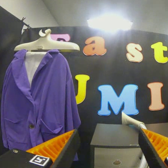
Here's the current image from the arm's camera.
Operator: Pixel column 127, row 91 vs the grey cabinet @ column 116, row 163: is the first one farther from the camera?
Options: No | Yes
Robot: Yes
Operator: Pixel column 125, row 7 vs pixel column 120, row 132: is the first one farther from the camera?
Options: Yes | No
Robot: Yes
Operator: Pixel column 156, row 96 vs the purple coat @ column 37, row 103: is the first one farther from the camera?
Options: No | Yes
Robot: Yes
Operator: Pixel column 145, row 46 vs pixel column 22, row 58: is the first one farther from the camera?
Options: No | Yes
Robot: Yes
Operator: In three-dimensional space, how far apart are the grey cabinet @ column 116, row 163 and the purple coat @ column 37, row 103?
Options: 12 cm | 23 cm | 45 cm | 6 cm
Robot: 45 cm
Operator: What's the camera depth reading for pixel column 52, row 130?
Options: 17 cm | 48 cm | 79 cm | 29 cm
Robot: 48 cm
